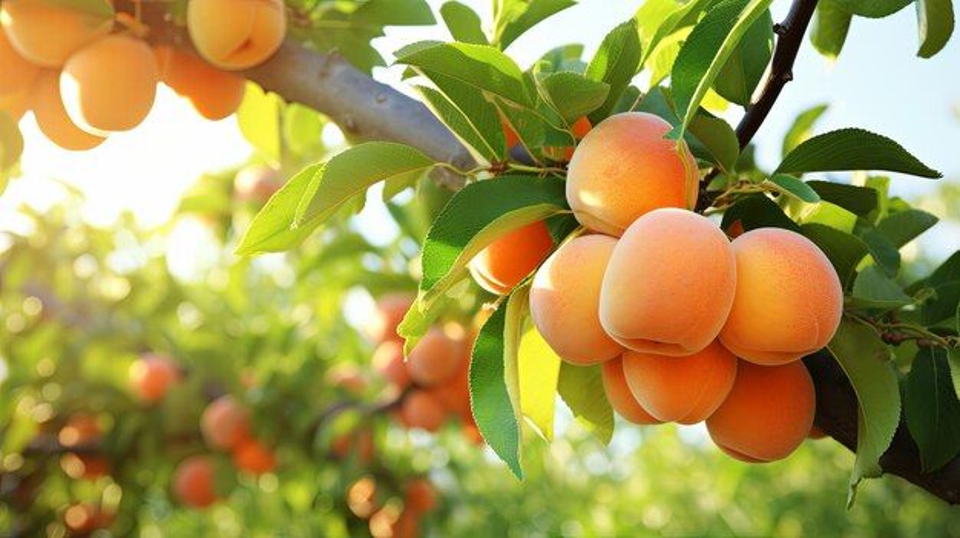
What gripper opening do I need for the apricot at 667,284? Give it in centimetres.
5.0 cm
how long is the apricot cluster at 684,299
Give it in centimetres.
12.9 cm
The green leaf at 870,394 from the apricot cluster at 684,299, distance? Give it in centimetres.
10.1 cm
